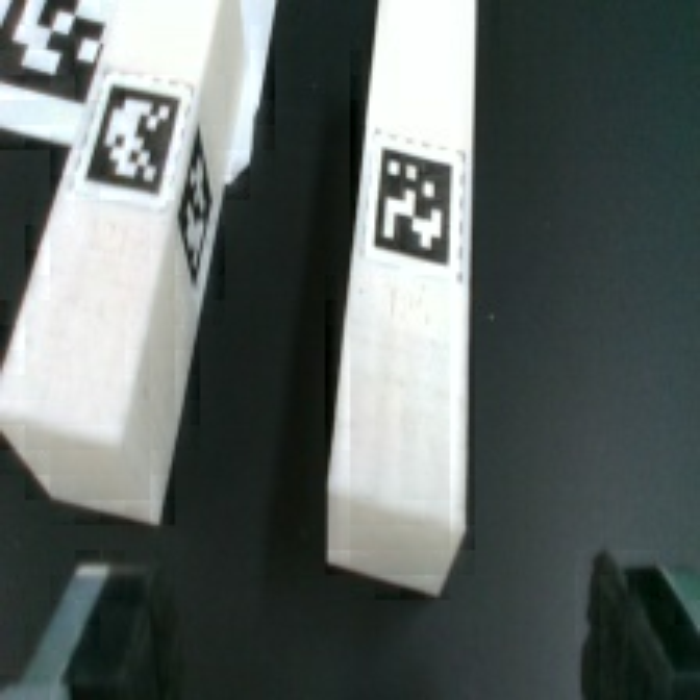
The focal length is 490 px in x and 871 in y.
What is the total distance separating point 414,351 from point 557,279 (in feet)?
0.237

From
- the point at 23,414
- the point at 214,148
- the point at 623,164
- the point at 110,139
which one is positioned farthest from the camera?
the point at 623,164

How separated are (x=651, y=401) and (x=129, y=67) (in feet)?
0.551

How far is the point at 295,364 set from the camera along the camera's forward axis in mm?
152

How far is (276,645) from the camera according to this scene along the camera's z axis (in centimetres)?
12.7

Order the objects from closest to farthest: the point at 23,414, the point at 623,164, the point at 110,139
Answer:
the point at 23,414 < the point at 110,139 < the point at 623,164

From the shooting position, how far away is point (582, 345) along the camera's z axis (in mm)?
160

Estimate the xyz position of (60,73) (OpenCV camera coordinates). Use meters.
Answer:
(-0.108, -0.056, 0.182)

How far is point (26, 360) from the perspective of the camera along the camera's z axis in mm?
115

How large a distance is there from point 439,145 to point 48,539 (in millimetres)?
122

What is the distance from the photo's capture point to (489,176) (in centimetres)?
17.9

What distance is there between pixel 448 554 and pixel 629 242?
10.6 cm

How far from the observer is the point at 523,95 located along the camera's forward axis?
19.2 centimetres

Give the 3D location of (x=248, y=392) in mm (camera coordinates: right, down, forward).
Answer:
(-32, 8, 148)

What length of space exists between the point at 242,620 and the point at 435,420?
5.9 centimetres

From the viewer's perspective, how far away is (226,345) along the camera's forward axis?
0.152m

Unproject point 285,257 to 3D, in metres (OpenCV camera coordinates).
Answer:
(-0.023, -0.016, 0.163)

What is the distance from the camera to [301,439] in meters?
0.145

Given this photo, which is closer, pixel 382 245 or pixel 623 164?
pixel 382 245

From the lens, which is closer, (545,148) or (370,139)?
(370,139)

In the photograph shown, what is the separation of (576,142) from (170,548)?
0.528 ft

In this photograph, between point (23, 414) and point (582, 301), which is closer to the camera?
point (23, 414)

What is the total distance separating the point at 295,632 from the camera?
0.128 metres
